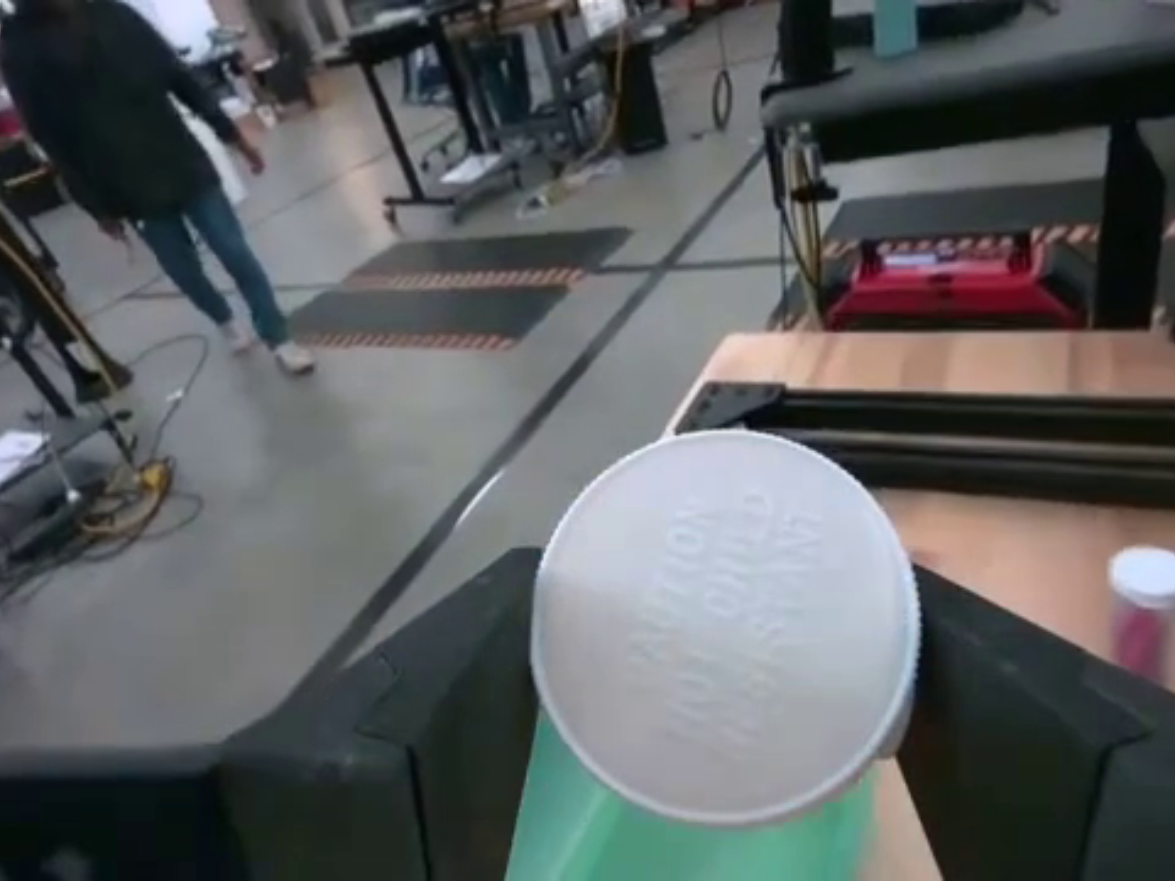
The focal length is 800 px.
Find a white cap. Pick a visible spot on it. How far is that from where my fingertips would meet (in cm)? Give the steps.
Where the fingertips would meet: pixel (707, 586), depth ≈ 11.0 cm
White cap: pixel (728, 603), depth ≈ 9.2 cm
Ahead = object depth − fingertip depth = 9.2 − 11.0 = -1.8 cm
Right of the fingertips ≈ 0.1 cm
Down from the fingertips ≈ -0.1 cm
Total distance = √(ahead² + right² + down²) = √((-1.8)² + 0.1² + (-0.1)²) = 1.8 cm
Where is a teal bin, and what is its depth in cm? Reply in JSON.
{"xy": [586, 840], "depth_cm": 33.3}
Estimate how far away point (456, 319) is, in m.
3.057
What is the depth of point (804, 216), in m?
0.846
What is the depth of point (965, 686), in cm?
7.8
